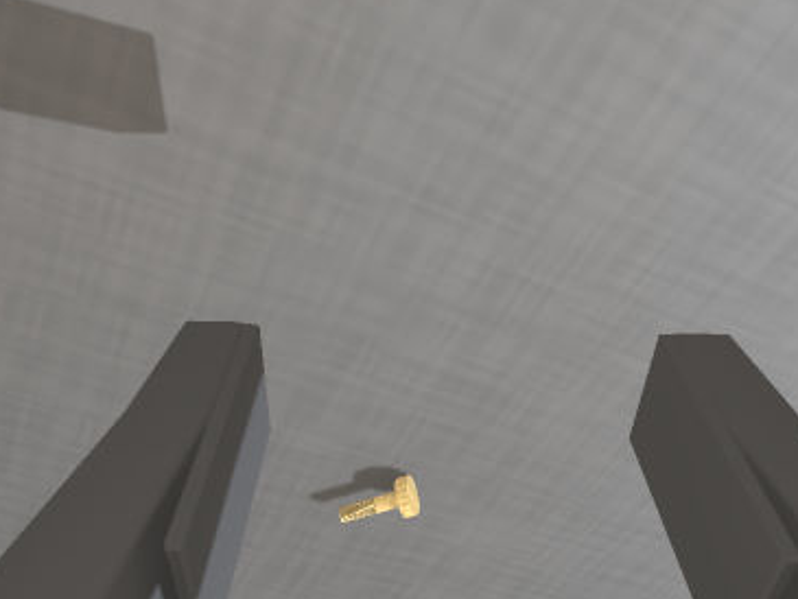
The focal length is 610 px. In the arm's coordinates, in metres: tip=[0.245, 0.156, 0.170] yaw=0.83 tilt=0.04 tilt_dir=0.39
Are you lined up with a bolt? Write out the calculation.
Bolt: pixel (383, 501)
Spot straight below the gripper: (425, 176)
Error right in the image ~ -0.010 m
Error up in the image ~ -0.133 m
Image right, in the arm's axes = (cos(yaw), sin(yaw)) = (cos(0.83), sin(0.83)) = (0.675, 0.738)
Image up, in the arm's axes = (-sin(yaw), cos(yaw)) = (-0.738, 0.675)
Move = error right * image right + error up * image up = -0.010 * (0.675, 0.738) + (-0.133) * (-0.738, 0.675) = (0.091, -0.097) m
Goal = tip + move = (0.245, 0.156) + (0.091, -0.097) = (0.336, 0.059) m
Distance to move = sqrt(0.091**2 + (-0.097)**2) = 0.133 m
Lined up (within 0.02 m)? 0.133 >= 0.02, so no
